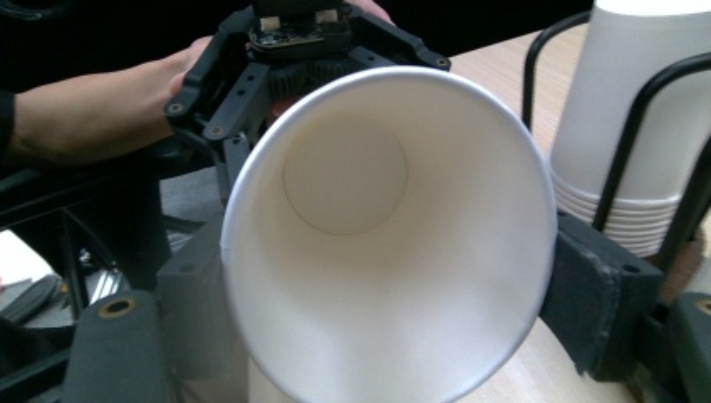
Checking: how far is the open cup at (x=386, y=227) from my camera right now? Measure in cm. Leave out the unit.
14.4
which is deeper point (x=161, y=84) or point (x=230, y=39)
point (x=161, y=84)
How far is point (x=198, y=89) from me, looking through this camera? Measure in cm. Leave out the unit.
15.1
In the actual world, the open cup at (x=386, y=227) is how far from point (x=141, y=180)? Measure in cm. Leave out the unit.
34.9
